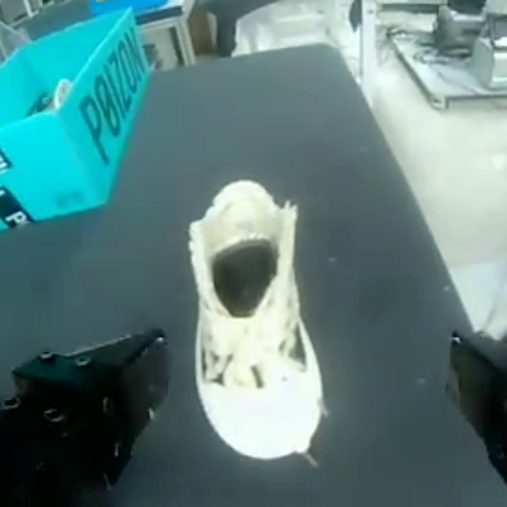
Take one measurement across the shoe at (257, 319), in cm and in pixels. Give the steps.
Actual size ≈ 7.7 cm
Endpoints: (198, 325), (301, 316)
Size in the image = √((301 − 198)² + (325 − 316)²) = 103 px
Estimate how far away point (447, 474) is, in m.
0.236
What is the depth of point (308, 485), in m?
0.242
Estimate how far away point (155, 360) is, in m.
0.092
